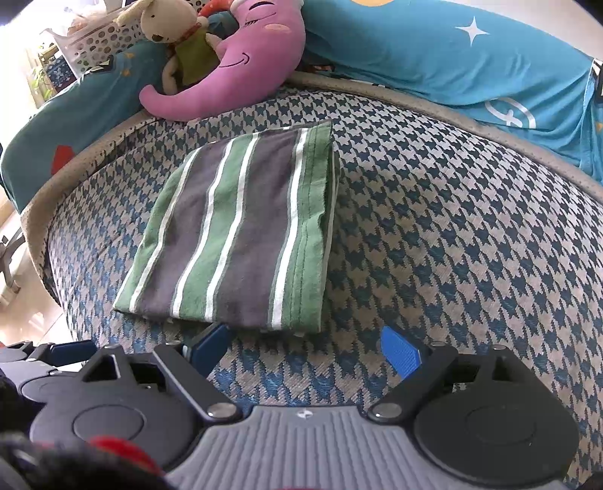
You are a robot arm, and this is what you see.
Distance from point 239,185 to point 520,225, in cm? Tell me briefly.
Roughly 26.2 cm in a straight line.

Depth comparison between point 239,185 and point 418,282: which is farther? Tell me briefly.
The farther one is point 239,185.

What's the 3D distance point 511,338 to point 335,293, in cm? Tell me briefly.
It comes to 13.3 cm.

How far do you reckon point 471,79 is from point 436,167, in cm? Tell me briefly.
Just about 17.6 cm.

What's the distance to point 471,79 from the camera position, in cm? Tell me briefly.
That's 27.5 cm.

